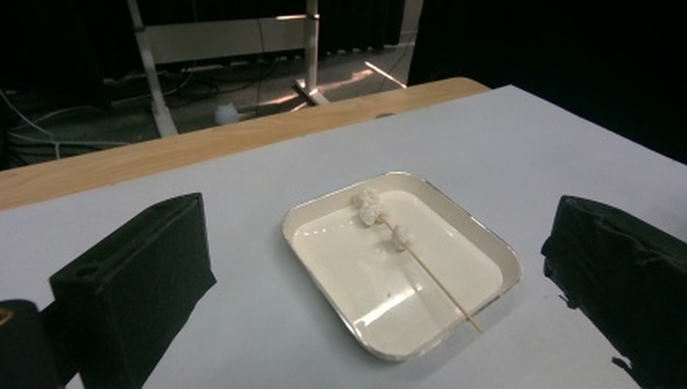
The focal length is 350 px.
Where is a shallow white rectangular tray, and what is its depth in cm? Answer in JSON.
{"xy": [394, 307], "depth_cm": 25.0}
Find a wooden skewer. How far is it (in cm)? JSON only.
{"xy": [469, 316], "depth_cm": 23.9}
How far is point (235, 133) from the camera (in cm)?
44.7
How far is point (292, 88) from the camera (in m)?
1.978
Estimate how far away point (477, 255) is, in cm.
29.4
